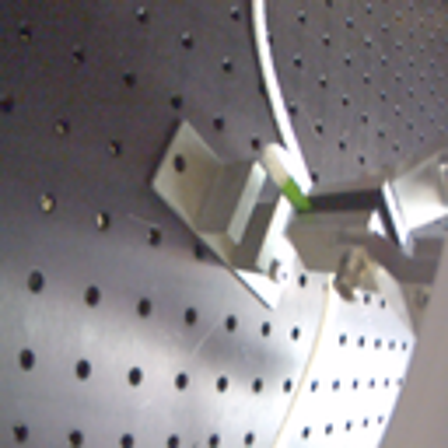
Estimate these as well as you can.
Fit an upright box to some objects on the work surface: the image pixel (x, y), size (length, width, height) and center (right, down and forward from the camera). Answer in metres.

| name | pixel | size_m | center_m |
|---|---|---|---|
| metal bracket | [218, 201] | [0.085, 0.029, 0.028] | [0.010, 0.000, 0.173] |

